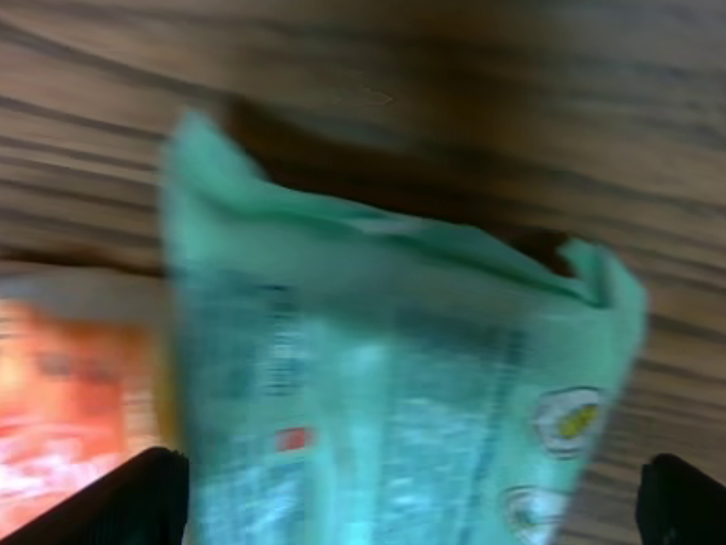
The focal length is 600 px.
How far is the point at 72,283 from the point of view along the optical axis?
117mm

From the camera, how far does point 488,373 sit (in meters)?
0.09

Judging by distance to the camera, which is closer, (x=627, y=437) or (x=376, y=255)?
(x=376, y=255)

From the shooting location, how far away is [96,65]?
113mm

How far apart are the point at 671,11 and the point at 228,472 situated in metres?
0.11

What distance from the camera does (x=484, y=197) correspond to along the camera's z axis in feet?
0.35

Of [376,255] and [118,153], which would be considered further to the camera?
[118,153]

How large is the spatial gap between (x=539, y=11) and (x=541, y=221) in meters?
0.04

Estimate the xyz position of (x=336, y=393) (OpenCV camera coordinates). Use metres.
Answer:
(-0.004, 0.020, 0.101)

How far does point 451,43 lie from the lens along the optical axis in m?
0.10

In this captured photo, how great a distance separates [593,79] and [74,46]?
0.305ft

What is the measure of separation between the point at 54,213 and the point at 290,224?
59mm

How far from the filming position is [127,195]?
0.12m

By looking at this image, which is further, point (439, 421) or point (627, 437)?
point (627, 437)

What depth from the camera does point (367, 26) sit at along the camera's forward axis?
0.10 metres

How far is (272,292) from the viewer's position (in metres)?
0.10

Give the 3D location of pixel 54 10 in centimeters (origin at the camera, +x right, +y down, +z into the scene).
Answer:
(-5.5, -4.7, 11.0)

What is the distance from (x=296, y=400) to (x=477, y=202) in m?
0.05

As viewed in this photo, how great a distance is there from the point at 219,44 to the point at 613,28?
0.07m

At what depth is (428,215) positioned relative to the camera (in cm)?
11.1

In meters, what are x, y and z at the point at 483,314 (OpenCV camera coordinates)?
(0.019, 0.007, 0.092)
